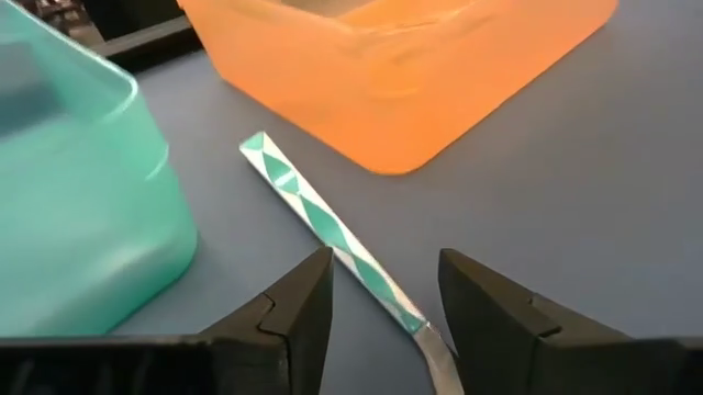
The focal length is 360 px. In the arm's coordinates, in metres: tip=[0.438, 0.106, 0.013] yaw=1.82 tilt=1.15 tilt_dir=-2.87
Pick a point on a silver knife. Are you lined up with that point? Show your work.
Silver knife: pixel (331, 232)
Going straight down, the gripper lands at: (387, 283)
Offset right in the image ~ -0.020 m
Offset up in the image ~ 0.023 m
Image right, in the arm's axes = (cos(yaw), sin(yaw)) = (cos(1.82), sin(1.82)) = (-0.247, 0.969)
Image up, in the arm's axes = (-sin(yaw), cos(yaw)) = (-0.969, -0.247)
Move = offset right * image right + offset up * image up = -0.020 * (-0.247, 0.969) + 0.023 * (-0.969, -0.247) = (-0.017, -0.025) m
Goal = tip + move = (0.438, 0.106) + (-0.017, -0.025) = (0.421, 0.081) m
Length of the move = sqrt((-0.017)**2 + (-0.025)**2) = 0.030 m
Lined up (within 0.02 m)? 0.030 >= 0.02, so no
